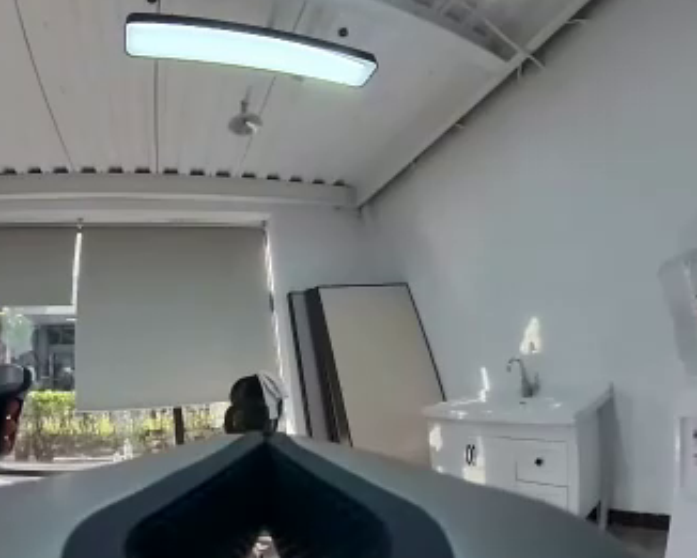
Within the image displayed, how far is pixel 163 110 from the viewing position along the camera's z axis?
1.82m

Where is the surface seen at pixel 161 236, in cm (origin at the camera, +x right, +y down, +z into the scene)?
(-170.2, -40.2, 261.7)

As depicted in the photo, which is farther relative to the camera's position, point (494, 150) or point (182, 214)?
point (182, 214)

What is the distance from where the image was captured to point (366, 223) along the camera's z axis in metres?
3.58

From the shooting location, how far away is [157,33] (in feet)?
3.20

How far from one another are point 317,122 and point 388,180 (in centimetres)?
94.8

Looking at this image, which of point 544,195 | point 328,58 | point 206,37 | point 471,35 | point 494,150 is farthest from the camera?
point 494,150

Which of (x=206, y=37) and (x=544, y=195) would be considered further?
(x=544, y=195)

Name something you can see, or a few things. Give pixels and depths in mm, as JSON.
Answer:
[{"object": "cabinet", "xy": [529, 447], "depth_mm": 1550}]

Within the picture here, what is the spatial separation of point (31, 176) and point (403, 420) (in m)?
3.71

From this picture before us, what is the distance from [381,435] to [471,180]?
6.597ft

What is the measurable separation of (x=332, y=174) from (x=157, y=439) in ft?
9.76

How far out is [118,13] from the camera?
108.0cm

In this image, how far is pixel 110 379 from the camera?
207.9cm

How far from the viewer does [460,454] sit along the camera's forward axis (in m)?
1.92

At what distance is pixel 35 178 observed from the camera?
184.9cm

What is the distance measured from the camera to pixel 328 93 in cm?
210.2

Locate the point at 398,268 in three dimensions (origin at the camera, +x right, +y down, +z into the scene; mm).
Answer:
(491, -103, 3205)
